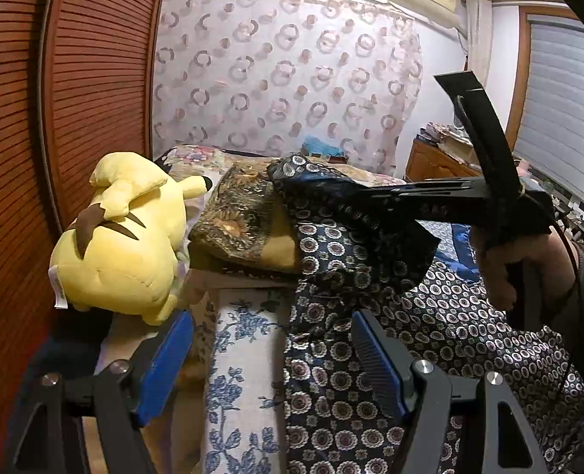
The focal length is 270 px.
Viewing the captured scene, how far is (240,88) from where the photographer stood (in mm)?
1817

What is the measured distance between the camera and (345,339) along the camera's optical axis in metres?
0.190

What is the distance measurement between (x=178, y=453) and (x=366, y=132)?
2.368 m

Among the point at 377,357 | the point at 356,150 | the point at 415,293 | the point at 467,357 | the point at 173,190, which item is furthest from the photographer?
the point at 356,150

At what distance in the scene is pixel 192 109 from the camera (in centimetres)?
184.4

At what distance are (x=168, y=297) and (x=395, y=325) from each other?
0.395m

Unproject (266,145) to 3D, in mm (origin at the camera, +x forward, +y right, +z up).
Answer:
(2102, -203, 755)

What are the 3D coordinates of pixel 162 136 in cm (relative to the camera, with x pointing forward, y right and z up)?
(191.1, -106.6, 85.0)

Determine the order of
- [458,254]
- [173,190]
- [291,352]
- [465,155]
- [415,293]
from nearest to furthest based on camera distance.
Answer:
1. [291,352]
2. [415,293]
3. [458,254]
4. [173,190]
5. [465,155]

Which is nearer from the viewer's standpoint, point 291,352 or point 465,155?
point 291,352

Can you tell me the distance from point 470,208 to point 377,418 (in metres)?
0.158

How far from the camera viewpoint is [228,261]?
0.751 feet

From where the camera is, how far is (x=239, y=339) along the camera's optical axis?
19.6cm

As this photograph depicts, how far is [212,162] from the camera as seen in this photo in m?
1.258

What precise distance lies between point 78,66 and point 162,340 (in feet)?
2.643

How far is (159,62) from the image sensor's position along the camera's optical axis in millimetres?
1569

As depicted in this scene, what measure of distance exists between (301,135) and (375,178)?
33.52 inches

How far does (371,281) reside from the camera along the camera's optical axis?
0.215 meters

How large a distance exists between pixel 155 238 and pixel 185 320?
41.1 centimetres

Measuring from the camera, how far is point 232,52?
1.650m

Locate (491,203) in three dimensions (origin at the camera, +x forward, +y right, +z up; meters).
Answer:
(0.137, 0.132, 0.022)

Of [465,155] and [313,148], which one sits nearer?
[465,155]

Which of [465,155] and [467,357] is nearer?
[467,357]
